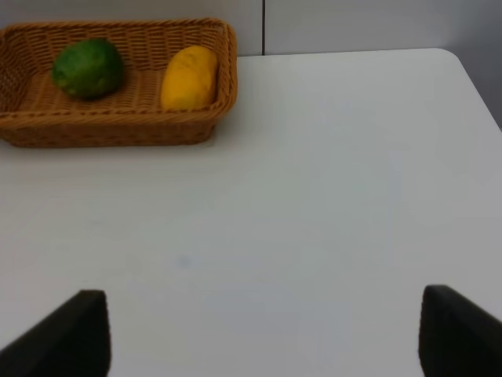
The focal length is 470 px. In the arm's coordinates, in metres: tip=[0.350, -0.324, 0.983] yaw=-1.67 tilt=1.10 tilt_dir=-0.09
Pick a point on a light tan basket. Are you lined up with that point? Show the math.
Light tan basket: at (118, 131)
Spot straight below the gripper: below the picture
Offset right in the picture ~ -0.149 m
Offset up in the picture ~ 0.321 m
Picture right, in the arm's axes = (cos(yaw), sin(yaw)) = (cos(-1.67), sin(-1.67)) = (-0.099, -0.995)
Picture up, in the arm's axes = (-sin(yaw), cos(yaw)) = (0.995, -0.099)
Move = offset right * picture right + offset up * picture up = -0.149 * (-0.099, -0.995) + 0.321 * (0.995, -0.099) = (0.334, 0.116) m
Goal = tip + move = (0.350, -0.324) + (0.334, 0.116) = (0.684, -0.208) m
Length of the move = sqrt(0.334**2 + 0.116**2) = 0.354 m
Lined up (within 0.02 m)? 0.354 >= 0.02, so no
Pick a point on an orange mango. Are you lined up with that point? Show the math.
Orange mango: at (188, 77)
Spot straight below the gripper: below the picture
Offset right in the picture ~ -0.075 m
Offset up in the picture ~ 0.375 m
Picture right, in the arm's axes = (cos(yaw), sin(yaw)) = (cos(-1.67), sin(-1.67)) = (-0.099, -0.995)
Picture up, in the arm's axes = (-sin(yaw), cos(yaw)) = (0.995, -0.099)
Move = offset right * picture right + offset up * picture up = -0.075 * (-0.099, -0.995) + 0.375 * (0.995, -0.099) = (0.381, 0.037) m
Goal = tip + move = (0.350, -0.324) + (0.381, 0.037) = (0.731, -0.287) m
Length of the move = sqrt(0.381**2 + 0.037**2) = 0.383 m
Lined up (within 0.02 m)? 0.383 >= 0.02, so no
